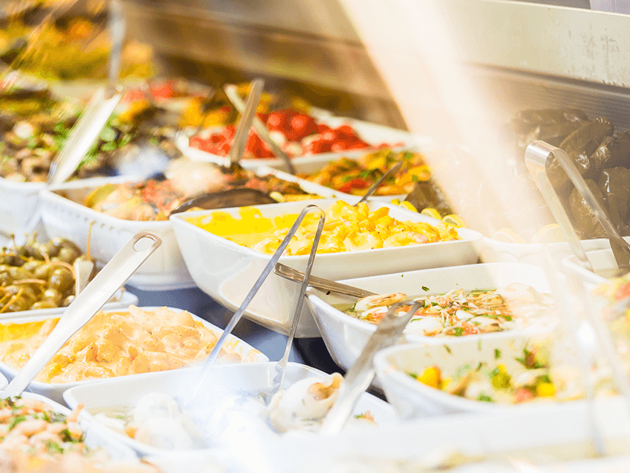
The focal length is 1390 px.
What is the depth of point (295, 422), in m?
1.051
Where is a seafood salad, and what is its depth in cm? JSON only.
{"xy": [110, 344], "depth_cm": 126.5}
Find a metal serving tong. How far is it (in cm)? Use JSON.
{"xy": [255, 292], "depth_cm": 121.7}
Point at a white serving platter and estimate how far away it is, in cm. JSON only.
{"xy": [214, 391], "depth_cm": 116.2}
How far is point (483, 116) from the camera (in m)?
1.732
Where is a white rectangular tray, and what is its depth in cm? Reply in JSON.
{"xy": [279, 293], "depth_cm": 129.9}
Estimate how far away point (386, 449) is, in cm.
88.5
